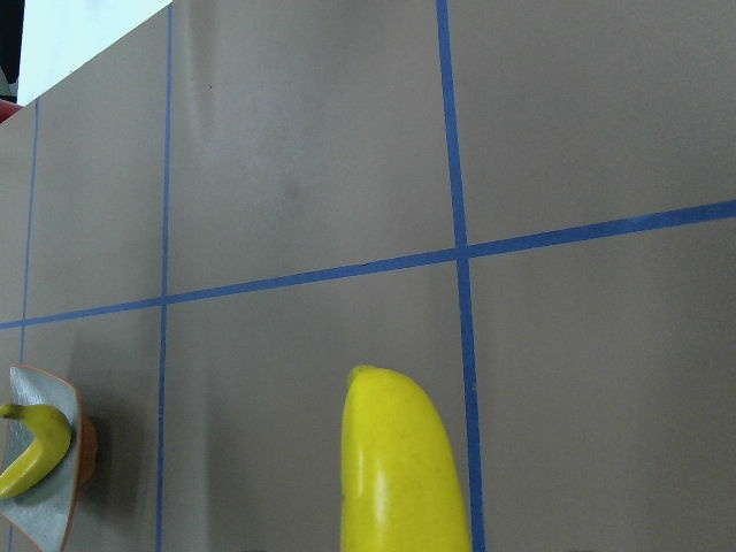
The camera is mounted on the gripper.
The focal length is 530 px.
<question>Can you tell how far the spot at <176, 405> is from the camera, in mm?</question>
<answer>612 millimetres</answer>
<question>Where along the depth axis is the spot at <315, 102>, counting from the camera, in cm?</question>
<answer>52.8 centimetres</answer>
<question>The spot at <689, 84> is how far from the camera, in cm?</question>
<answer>33.4 centimetres</answer>
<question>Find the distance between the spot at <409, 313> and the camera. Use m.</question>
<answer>0.439 metres</answer>
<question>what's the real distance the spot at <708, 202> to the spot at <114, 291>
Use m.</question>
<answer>0.682 metres</answer>
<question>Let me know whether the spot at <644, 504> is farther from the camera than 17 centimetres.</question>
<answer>yes</answer>
